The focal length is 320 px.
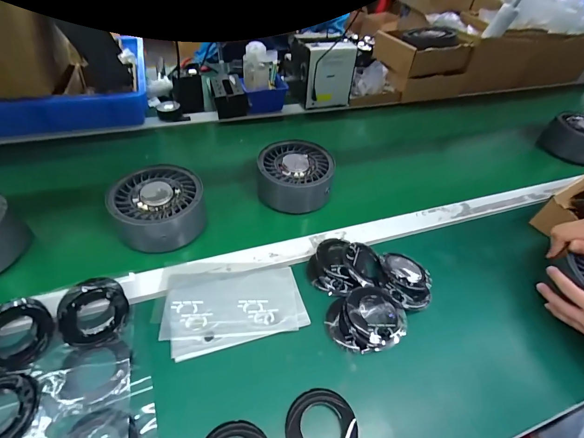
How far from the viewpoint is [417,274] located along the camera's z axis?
49.1cm

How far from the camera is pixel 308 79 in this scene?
774 millimetres

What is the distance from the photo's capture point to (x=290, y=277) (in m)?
0.48

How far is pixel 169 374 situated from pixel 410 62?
0.89m

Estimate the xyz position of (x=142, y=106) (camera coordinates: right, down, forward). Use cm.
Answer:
(-34.6, -26.2, 73.6)

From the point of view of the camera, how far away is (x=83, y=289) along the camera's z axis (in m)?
0.42

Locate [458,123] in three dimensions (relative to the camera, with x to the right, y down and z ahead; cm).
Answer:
(65.6, -37.4, 124.7)

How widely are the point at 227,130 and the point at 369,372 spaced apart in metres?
0.67

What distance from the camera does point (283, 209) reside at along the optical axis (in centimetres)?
60.2

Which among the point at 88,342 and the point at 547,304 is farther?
the point at 547,304

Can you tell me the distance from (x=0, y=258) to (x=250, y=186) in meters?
0.39

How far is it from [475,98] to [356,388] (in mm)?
1206

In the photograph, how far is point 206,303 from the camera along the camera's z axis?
0.43 m

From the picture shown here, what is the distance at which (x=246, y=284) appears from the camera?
46.0cm

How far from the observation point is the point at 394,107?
0.96 metres

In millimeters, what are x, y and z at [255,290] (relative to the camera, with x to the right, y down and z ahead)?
(-53, 102, 455)

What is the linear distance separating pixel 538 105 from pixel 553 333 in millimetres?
1165

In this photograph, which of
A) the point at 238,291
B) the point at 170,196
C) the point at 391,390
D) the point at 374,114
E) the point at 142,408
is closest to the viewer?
the point at 142,408

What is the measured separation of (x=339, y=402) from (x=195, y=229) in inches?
13.43

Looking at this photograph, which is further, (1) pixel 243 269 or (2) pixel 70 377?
(1) pixel 243 269

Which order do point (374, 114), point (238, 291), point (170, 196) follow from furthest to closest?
point (374, 114) > point (170, 196) > point (238, 291)

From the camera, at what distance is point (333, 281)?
0.47 metres

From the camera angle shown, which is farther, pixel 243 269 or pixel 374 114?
pixel 374 114
